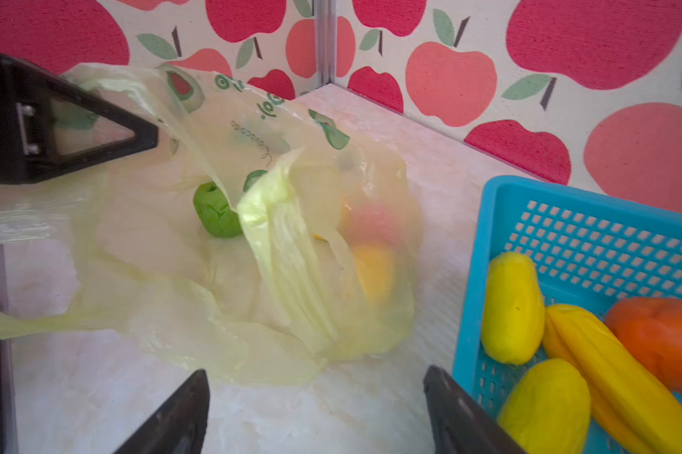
Query: Would a left-to-right scan of this photo reach the yellow fruit at column 545, row 413 before the green fruit at column 217, row 217?
Result: No
Query: Excluding the object nearer the right edge of the view, which one remains, the yellow fruit at column 545, row 413 or the green fruit at column 217, row 217?
Result: The green fruit
Query: If the yellow fruit at column 545, row 413 and the green fruit at column 217, row 217 were towed in a line straight toward the camera, would the green fruit at column 217, row 217 be in front?
Result: No
Query: A person stands in front of the camera, facing it. Which of their hands, left or right, is nearer to the turquoise basket at column 608, row 249?
Result: Left
Query: Should a rope on the turquoise basket at column 608, row 249 be pulled leftwards to centre it in the frame?
Result: Yes
